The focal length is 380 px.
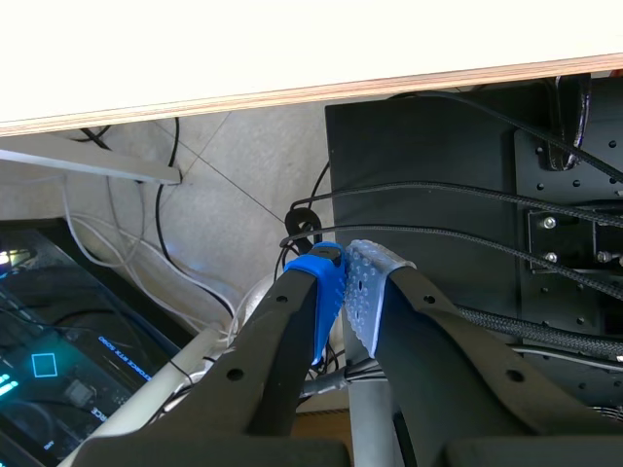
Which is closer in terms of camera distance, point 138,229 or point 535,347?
point 535,347

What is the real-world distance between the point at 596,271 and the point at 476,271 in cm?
9.4

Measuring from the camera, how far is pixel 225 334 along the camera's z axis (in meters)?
0.87

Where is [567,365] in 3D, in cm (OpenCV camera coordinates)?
(22.8, 11.2, 34.2)

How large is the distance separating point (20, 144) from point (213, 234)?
47.5 centimetres

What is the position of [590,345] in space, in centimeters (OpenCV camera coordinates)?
(21.3, 8.1, 29.2)

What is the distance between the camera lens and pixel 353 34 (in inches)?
4.36

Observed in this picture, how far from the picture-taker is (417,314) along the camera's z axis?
0.284ft

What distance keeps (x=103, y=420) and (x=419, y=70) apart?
73.5 cm

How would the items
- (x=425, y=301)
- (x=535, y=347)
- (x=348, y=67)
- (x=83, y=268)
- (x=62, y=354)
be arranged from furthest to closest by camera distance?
(x=83, y=268) > (x=62, y=354) > (x=535, y=347) > (x=348, y=67) > (x=425, y=301)

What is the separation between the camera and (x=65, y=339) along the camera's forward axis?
64.9cm

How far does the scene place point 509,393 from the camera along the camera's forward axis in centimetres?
6.1

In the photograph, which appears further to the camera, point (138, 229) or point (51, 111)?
point (138, 229)

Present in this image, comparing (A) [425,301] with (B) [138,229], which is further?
(B) [138,229]

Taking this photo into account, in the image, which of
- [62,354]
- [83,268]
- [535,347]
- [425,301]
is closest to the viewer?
[425,301]

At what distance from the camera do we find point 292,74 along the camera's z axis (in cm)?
11.3

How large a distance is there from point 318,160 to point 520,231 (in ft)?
1.79

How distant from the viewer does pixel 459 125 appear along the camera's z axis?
0.33 m

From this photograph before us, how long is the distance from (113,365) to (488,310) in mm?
627

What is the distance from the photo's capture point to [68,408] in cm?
63.8

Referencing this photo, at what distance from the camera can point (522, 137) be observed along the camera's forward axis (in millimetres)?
324

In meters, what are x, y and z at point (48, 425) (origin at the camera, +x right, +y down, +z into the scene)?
(-0.446, 0.309, 0.635)
